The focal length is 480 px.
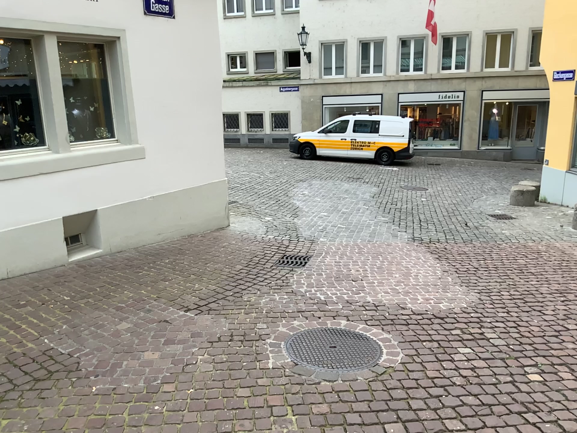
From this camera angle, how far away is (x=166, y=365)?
3203mm

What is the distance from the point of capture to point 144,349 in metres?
3.43

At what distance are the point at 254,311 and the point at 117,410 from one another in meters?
1.65

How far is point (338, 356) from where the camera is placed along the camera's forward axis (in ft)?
11.0

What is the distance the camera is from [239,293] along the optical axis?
15.1 feet

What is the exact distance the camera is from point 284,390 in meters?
2.91

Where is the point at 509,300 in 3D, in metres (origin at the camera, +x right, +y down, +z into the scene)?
(2.12, 0.78, 4.50)

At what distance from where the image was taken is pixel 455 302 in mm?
4445

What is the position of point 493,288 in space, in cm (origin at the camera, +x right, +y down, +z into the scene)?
(211, 72, 481)

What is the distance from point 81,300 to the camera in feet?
14.3

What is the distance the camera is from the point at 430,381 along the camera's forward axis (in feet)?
9.92

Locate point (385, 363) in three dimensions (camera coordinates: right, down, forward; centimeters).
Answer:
(69, 100, 326)

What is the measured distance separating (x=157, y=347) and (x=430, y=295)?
2.61 metres

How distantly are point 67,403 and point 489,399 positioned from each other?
2447 millimetres

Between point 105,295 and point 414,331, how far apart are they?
2.79m

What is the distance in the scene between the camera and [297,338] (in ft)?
12.0
